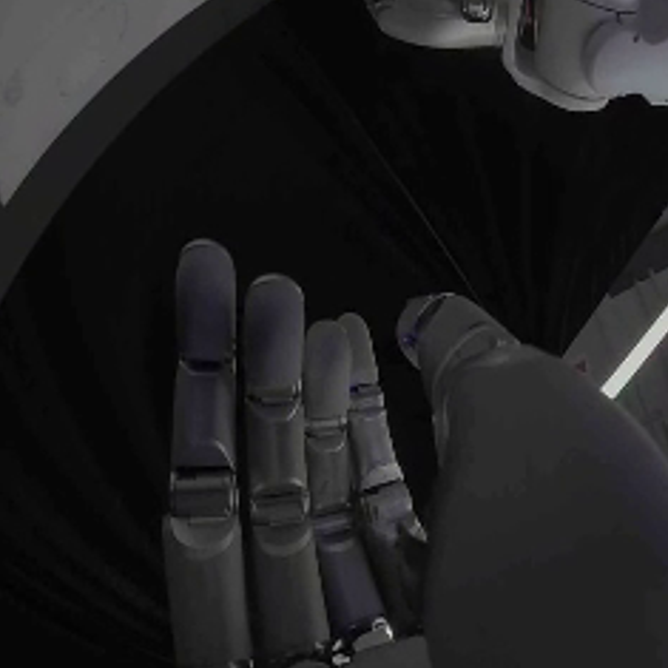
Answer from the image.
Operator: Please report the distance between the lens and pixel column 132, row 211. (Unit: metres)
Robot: 0.411 metres
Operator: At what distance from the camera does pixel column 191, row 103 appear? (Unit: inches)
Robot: 16.8 inches
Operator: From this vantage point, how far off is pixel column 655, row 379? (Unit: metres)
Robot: 1.653 metres
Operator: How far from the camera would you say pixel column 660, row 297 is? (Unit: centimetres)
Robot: 183.0 centimetres
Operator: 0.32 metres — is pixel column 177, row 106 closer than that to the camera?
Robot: No
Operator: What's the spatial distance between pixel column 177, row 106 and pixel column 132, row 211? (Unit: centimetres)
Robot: 10.4 centimetres
